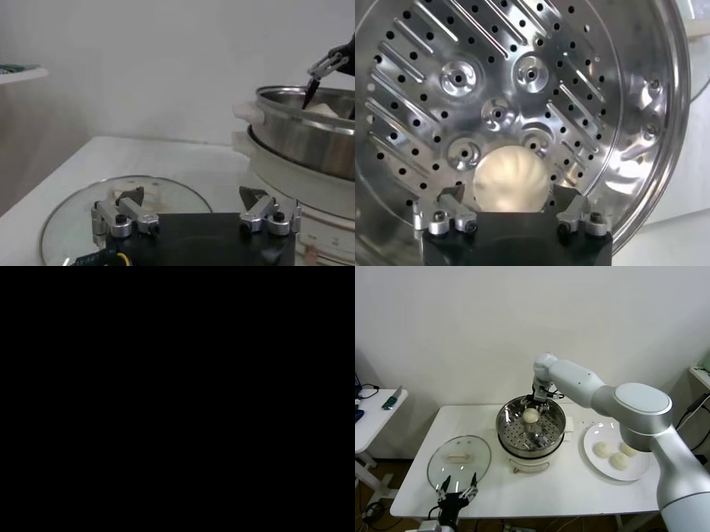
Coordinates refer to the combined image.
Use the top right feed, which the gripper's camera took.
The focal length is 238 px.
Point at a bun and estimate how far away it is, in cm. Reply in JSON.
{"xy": [509, 180], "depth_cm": 21.5}
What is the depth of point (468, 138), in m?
0.23
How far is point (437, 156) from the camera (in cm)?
23.2
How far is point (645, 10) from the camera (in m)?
0.19
